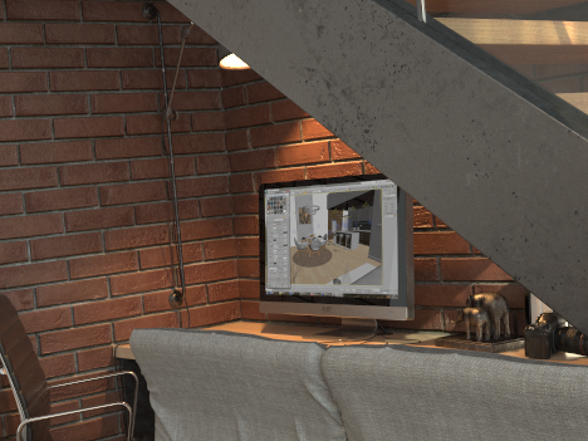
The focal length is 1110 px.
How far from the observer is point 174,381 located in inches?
95.2

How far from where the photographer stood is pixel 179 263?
163 inches

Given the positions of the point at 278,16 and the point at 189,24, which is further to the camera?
the point at 189,24

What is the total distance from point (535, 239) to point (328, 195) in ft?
6.32

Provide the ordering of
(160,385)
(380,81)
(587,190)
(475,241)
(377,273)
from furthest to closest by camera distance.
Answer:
1. (377,273)
2. (160,385)
3. (380,81)
4. (475,241)
5. (587,190)

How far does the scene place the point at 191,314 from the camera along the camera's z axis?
13.9 feet

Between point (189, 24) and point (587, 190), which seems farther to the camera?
point (189, 24)

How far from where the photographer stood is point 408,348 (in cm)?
188

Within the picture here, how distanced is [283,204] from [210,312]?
2.08 feet

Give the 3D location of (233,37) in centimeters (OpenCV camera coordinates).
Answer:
(-13, -39, 236)

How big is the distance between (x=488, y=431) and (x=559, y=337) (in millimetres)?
1334

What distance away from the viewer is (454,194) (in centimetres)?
194

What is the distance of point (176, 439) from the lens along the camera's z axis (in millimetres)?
2453

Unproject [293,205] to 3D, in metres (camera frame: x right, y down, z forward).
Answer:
(0.00, -0.05, 3.86)

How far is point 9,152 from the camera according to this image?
375 cm

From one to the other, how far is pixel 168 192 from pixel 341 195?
0.80m

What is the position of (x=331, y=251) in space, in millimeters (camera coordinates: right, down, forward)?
(121, 104, 3716)

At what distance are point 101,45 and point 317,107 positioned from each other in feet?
6.65

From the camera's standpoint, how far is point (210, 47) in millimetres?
4345

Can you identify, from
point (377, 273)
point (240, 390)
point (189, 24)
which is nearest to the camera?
point (240, 390)

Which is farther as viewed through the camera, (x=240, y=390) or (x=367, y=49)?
(x=240, y=390)

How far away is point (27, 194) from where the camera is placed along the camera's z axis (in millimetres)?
3793

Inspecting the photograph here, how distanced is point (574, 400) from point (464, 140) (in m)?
0.51
